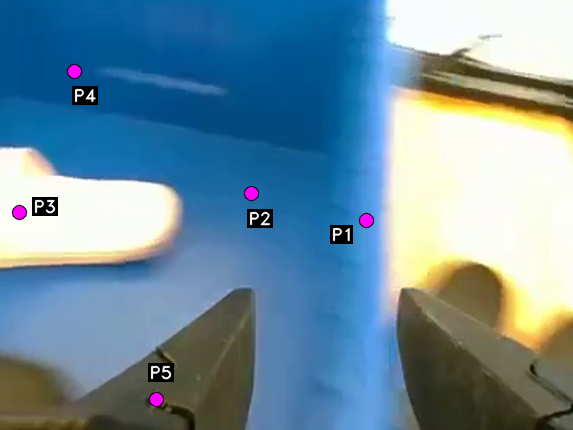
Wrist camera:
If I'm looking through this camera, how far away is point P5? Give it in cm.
Around 6.0 centimetres.
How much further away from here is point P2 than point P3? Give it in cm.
About 9.8 centimetres further away.
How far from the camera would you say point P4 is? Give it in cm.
54.4 centimetres, roughly.
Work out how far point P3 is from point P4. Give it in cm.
My estimate is 19.7 centimetres.
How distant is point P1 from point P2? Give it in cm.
Best guess: 28.0 centimetres.
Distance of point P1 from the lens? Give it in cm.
Roughly 24.9 centimetres.
